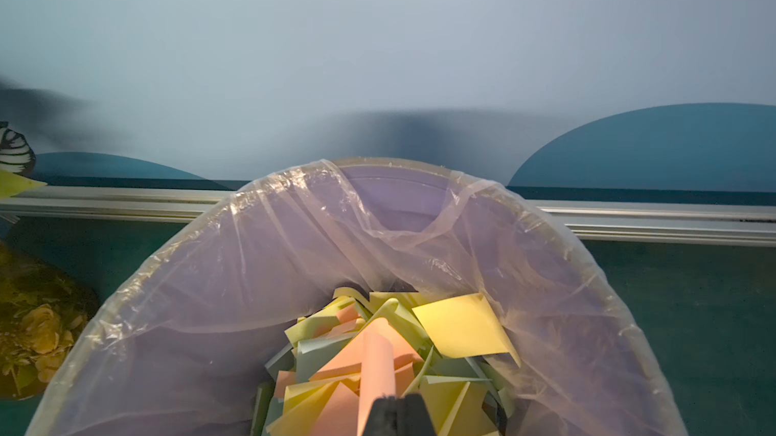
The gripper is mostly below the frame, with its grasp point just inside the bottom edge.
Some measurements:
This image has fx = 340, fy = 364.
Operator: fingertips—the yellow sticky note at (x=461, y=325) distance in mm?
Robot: 164 millimetres in a straight line.
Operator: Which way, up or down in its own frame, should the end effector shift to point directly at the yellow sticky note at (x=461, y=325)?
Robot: Go down.
